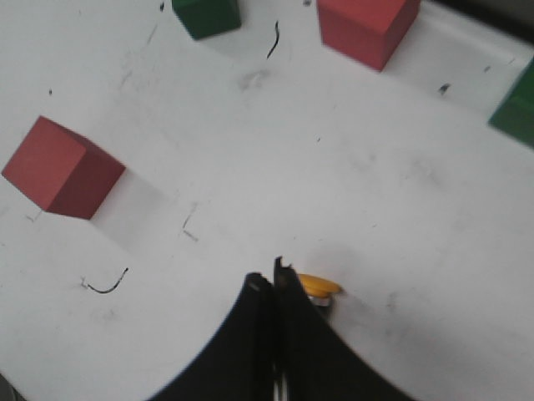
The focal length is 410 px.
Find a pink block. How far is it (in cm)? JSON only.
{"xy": [365, 29], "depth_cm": 30.7}
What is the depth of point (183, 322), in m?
0.355
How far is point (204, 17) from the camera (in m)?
0.372
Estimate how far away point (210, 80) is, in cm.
39.2
